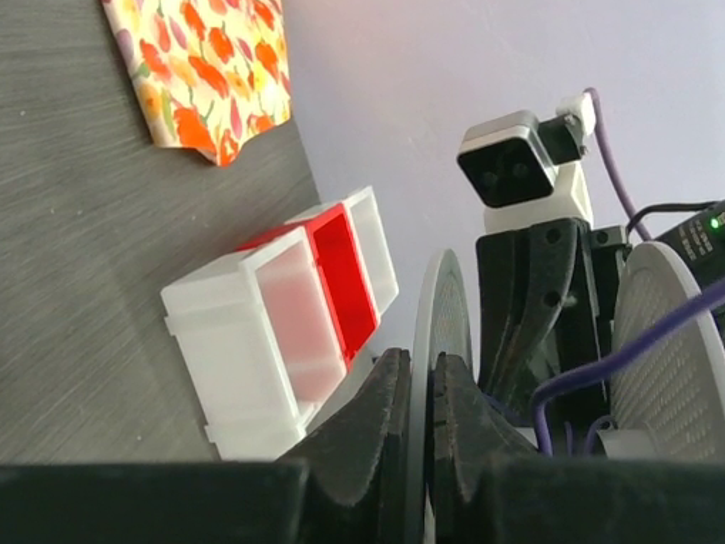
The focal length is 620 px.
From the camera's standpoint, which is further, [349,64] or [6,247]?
[349,64]

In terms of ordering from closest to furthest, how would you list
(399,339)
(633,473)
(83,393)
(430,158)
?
(633,473), (83,393), (430,158), (399,339)

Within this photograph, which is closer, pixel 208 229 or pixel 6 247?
pixel 6 247

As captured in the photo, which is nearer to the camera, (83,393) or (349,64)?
(83,393)

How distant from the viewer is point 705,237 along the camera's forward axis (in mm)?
308

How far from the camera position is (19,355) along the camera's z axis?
34.5cm

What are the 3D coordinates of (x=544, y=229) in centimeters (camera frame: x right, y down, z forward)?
(8.7, -2.0, 28.5)

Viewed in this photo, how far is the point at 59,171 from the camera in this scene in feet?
1.304

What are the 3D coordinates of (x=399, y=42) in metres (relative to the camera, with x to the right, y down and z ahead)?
(0.048, -0.281, 0.759)

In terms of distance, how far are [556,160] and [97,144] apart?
305 millimetres

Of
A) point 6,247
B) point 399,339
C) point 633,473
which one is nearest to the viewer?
point 633,473

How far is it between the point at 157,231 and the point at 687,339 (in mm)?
408

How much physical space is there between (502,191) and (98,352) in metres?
0.266

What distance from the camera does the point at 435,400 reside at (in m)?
0.107

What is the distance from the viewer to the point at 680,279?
0.493 feet

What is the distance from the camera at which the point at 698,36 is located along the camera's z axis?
678mm

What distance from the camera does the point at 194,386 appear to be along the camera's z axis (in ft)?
1.579

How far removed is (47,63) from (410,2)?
46.0 cm

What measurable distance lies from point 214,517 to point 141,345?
0.431 meters

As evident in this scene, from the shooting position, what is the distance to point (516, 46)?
73.0 cm

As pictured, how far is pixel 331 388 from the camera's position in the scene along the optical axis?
56.8 cm

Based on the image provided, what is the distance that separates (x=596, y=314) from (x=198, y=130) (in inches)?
13.51

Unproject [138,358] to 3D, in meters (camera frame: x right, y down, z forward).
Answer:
(-0.150, 0.059, 0.432)
